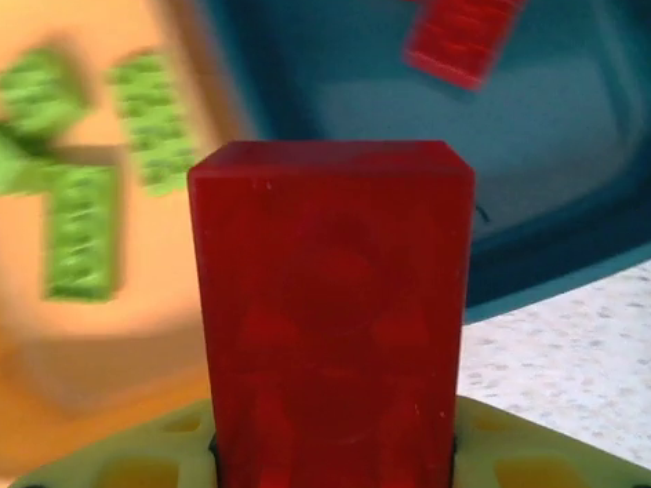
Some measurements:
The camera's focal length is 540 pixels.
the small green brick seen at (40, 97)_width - 4 cm
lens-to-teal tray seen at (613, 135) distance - 23 cm
